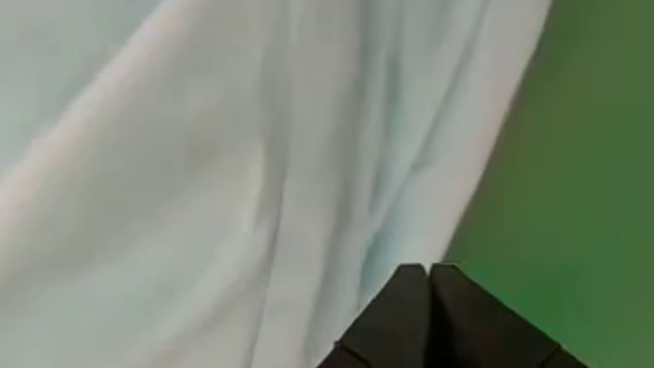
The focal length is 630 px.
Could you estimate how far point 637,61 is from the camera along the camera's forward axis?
202mm

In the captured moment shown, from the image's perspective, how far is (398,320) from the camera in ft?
0.266

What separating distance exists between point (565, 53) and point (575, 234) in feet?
0.195

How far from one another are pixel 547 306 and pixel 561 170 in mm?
43

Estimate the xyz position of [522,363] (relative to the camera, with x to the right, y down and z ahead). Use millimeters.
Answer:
(22, 20, 69)

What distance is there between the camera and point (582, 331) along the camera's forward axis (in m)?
0.192

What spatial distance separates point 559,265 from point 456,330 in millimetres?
129

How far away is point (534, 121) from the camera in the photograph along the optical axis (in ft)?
0.662

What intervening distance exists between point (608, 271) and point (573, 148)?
40 mm

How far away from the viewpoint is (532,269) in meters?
0.195

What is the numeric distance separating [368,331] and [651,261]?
0.150 metres

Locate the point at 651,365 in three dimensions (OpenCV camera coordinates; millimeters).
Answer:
(99, 56, 189)

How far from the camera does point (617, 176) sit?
0.648 feet

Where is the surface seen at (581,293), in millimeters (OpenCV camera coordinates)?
(79, 34, 193)

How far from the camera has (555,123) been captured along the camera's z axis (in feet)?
0.660

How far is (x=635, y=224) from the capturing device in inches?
7.68

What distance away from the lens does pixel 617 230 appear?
19.5 cm
